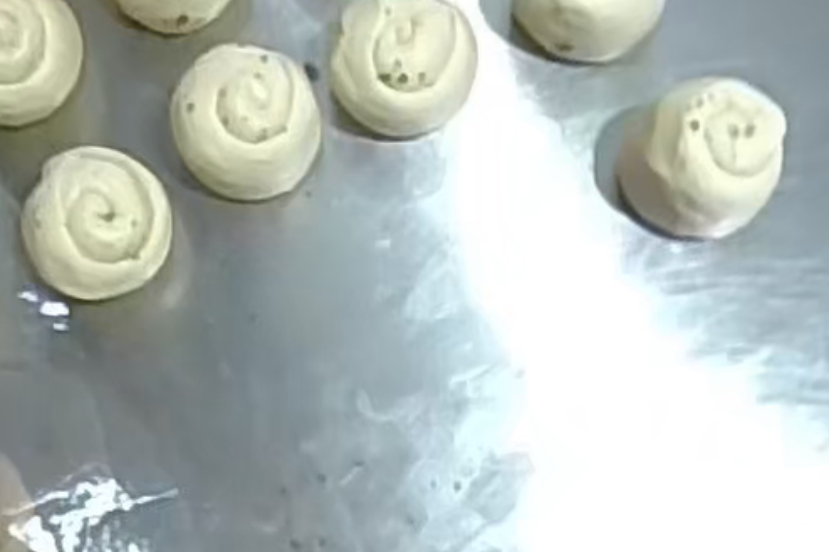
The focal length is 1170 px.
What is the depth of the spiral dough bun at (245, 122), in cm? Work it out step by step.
Edge pixels: (245, 44), (245, 203)
True span ≈ 6.8 cm
Span in the image = 203 − 44 = 159 px
Distance from the camera = focal length × true span / span in the image = 1170 × 6.8 / 159 = 50.0 cm
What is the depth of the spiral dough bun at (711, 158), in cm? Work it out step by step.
Edge pixels: (616, 158), (784, 158)
True span ≈ 6.8 cm
Span in the image = 784 − 616 = 168 px
Distance from the camera = focal length × true span / span in the image = 1170 × 6.8 / 168 = 47.4 cm
